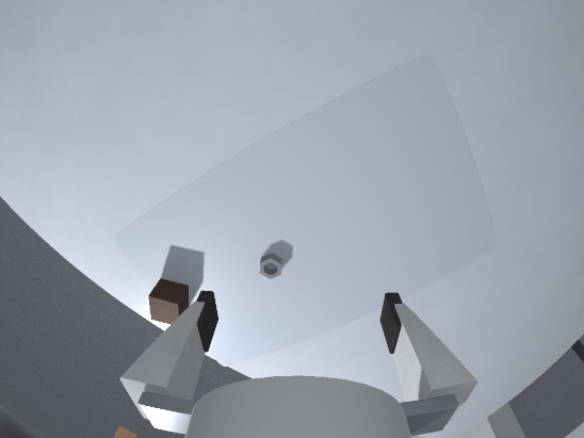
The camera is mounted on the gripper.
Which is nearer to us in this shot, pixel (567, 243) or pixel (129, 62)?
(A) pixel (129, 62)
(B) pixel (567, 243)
A
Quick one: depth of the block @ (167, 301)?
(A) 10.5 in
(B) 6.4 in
A
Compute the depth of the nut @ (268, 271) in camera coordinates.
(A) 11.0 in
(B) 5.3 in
A
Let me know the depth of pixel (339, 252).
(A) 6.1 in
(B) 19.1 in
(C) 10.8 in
C
